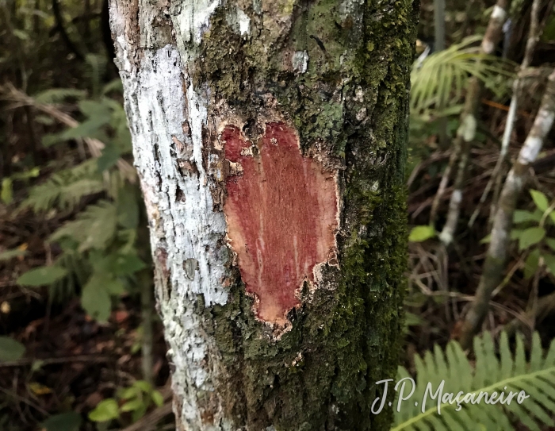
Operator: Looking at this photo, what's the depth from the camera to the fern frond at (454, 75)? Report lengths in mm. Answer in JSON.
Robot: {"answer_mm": 941}
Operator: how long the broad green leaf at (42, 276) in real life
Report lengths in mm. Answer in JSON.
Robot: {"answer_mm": 93}
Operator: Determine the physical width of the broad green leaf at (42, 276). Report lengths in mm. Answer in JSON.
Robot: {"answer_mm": 35}
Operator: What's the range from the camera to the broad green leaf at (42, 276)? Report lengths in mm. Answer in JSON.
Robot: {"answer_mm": 966}
